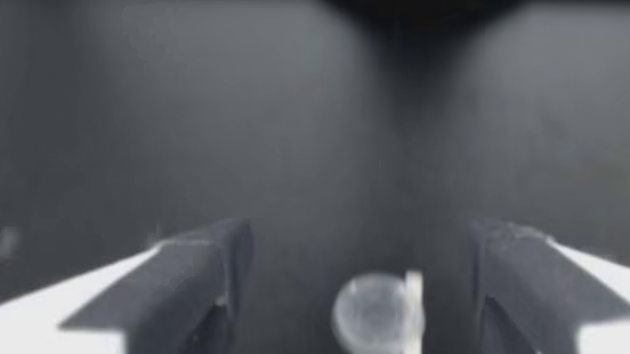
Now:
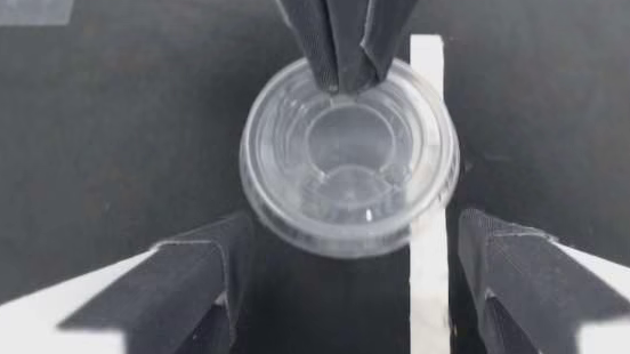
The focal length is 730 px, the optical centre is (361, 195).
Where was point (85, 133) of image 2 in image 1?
[254, 316]
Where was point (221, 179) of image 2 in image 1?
[317, 339]
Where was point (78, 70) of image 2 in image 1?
[250, 288]
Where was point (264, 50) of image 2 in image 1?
[337, 283]
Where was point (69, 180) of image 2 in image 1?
[246, 337]
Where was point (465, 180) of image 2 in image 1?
[429, 343]
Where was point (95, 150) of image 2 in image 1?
[258, 324]
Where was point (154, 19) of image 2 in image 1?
[286, 267]
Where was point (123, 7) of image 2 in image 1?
[272, 261]
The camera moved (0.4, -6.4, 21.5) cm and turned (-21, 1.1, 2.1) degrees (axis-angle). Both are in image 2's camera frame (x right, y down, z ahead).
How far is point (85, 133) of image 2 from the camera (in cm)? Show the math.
Same point in image 1: (254, 316)
Lens distortion: small
Without the rotation = (254, 316) rotated by (21, -1.1, -2.1) degrees = (238, 50)
Parallax in x = 238 − 85 = 153 px
Pixels from centre = 238 − 361 = -123 px
Depth = (focal length × move right − pixels from centre × move ahead) ÷ parallax = (730 × 0.4 − (-123) × 21.5) ÷ 153 = (292 − (-2644.5)) ÷ 153 = 2936.5 ÷ 153 = 19.2 cm
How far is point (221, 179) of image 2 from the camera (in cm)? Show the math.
Same point in image 1: (317, 339)
Lens distortion: small
Without the rotation = (317, 339) rotated by (21, -1.1, -2.1) degrees = (303, 70)
Parallax in y = 70 − 179 = -109 px
Pixels from centre = 70 − 195 = -125 px
Depth = (focal length × move down − pixels from centre × move ahead) ÷ parallax = (730 × (-6.4) − (-125) × 21.5) ÷ (-109) = (-4672 − (-2687.5)) ÷ (-109) = -1984.5 ÷ (-109) = 18.2 cm
